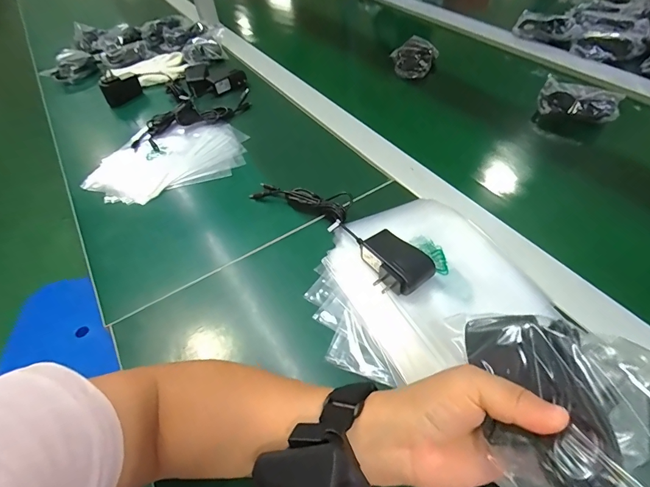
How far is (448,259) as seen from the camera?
0.411 meters

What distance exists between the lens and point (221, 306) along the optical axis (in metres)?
0.419

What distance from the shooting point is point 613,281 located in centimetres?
70.2

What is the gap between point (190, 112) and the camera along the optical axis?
2.162 feet

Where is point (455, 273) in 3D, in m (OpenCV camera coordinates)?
(0.138, 0.032, 0.398)

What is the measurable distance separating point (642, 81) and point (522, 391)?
738 mm

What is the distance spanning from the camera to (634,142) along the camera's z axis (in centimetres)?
64.7

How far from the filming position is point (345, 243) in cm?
45.5

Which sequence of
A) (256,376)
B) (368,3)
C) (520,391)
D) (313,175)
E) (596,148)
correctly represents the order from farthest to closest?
(368,3)
(313,175)
(596,148)
(256,376)
(520,391)

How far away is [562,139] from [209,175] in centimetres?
58.1

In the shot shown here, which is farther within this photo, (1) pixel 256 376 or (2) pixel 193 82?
(2) pixel 193 82

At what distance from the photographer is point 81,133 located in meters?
0.742

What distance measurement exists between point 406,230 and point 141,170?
1.378 ft

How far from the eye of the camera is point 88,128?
739 mm

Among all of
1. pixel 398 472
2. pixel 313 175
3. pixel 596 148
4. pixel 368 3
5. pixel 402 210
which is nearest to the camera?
pixel 398 472

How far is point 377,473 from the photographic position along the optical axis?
0.766 ft

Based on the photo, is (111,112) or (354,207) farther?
(111,112)

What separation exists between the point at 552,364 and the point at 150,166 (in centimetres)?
59.0

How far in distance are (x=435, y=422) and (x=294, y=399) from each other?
4.06 inches

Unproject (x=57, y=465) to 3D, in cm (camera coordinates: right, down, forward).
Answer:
(-13.5, 11.2, 19.1)

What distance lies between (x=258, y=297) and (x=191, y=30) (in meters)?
0.758

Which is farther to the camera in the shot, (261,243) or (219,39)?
(219,39)

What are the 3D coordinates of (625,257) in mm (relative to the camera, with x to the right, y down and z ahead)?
(550, 26, 689)
